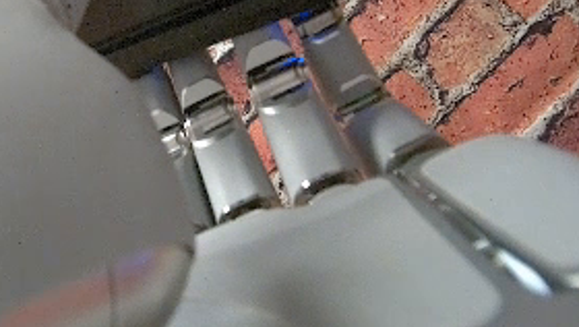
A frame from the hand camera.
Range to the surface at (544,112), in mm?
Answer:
about 530 millimeters
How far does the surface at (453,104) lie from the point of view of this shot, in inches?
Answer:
about 20.9 inches
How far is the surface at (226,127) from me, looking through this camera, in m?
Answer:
about 0.126 meters
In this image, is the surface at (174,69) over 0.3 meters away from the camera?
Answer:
no
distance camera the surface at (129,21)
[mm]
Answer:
about 115 millimeters
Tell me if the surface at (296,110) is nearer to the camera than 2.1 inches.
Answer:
no
